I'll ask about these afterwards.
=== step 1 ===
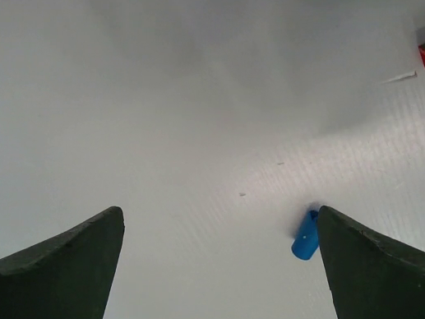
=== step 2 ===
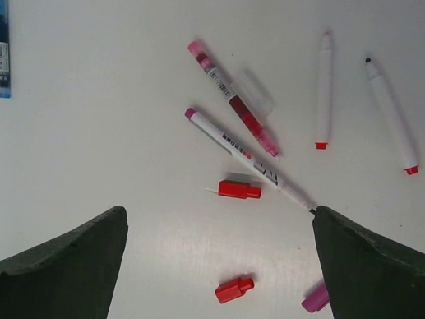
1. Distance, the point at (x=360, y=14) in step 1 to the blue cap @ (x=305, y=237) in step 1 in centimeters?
13.2 cm.
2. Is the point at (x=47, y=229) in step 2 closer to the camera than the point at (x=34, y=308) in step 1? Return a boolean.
False
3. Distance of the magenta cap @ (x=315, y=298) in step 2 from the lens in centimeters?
24.5 cm.
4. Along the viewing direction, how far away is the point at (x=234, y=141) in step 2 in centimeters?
26.2 cm.
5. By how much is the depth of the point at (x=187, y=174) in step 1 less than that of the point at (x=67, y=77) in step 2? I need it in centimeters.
10.6 cm.
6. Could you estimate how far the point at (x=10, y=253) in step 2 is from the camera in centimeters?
38.3 cm.
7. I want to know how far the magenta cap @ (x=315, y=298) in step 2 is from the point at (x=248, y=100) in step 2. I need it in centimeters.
16.6 cm.
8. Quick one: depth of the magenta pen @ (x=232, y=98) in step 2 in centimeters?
25.7 cm.
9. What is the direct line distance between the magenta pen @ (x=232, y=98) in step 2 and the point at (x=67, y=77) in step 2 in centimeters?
17.9 cm.
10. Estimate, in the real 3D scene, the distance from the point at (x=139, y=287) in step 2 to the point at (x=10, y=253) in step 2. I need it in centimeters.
18.1 cm.
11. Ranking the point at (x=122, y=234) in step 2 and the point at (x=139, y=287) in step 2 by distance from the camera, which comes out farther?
The point at (x=139, y=287) in step 2.
